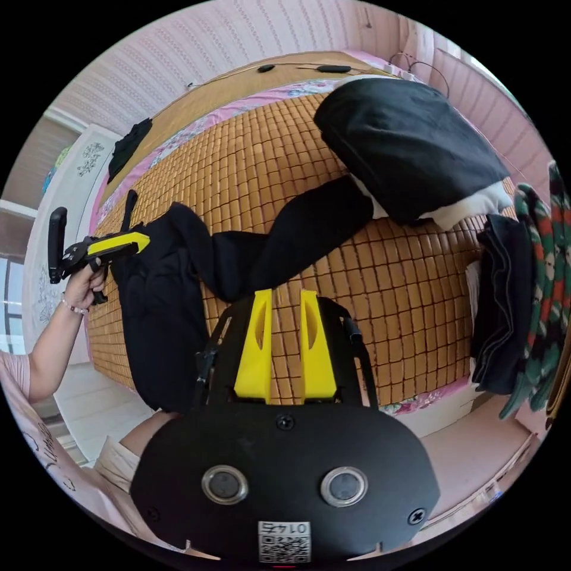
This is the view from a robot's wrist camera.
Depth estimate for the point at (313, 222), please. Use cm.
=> 28.7 cm
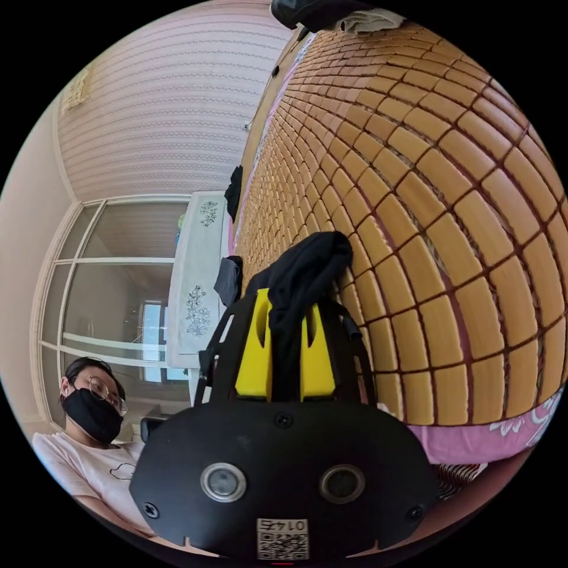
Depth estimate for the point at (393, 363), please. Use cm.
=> 9.4 cm
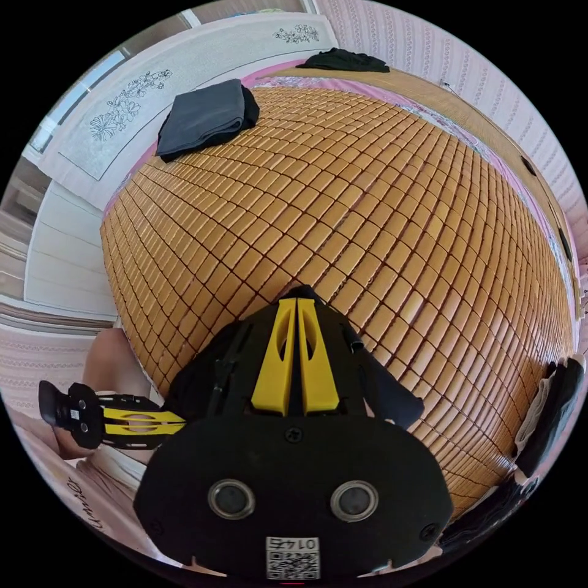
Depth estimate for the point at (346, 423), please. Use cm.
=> 4.6 cm
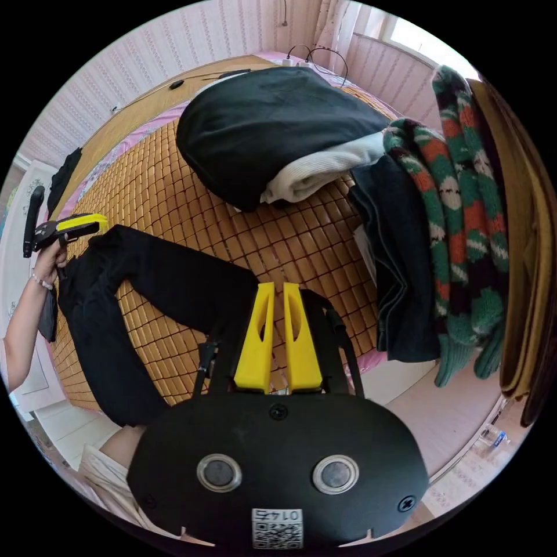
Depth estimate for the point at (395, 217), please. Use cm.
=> 13.1 cm
